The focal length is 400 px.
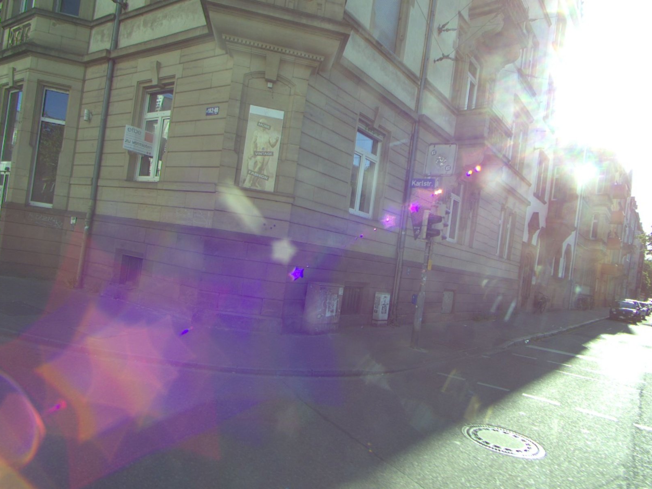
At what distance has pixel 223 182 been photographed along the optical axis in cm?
740

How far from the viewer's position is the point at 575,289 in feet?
104

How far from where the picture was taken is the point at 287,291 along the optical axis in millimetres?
7681

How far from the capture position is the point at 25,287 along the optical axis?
7903mm

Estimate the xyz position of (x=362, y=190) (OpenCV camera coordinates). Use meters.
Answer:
(0.90, -1.26, 9.84)

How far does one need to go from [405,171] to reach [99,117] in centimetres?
777

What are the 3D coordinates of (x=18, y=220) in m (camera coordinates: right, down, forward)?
(-7.55, -0.56, 9.97)

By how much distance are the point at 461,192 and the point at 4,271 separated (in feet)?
43.7

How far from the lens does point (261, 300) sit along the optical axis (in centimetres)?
744

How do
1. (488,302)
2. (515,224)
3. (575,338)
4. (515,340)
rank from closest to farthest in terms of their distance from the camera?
(515,340) < (575,338) < (488,302) < (515,224)

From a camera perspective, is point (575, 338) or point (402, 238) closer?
point (402, 238)

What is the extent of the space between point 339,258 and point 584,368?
541cm

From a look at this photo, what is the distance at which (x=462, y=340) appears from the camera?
9.27 meters

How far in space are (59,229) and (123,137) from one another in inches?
115

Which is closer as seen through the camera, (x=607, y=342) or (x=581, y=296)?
(x=607, y=342)

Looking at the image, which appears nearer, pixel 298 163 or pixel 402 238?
pixel 298 163

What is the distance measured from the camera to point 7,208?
9.93m

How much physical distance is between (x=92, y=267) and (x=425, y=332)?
313 inches

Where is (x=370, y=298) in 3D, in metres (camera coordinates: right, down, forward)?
(1.10, 1.27, 9.86)

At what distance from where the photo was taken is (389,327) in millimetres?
9096

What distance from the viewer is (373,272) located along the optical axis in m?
9.88

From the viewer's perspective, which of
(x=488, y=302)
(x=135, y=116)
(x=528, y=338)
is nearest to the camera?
(x=135, y=116)

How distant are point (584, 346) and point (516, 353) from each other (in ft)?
13.3
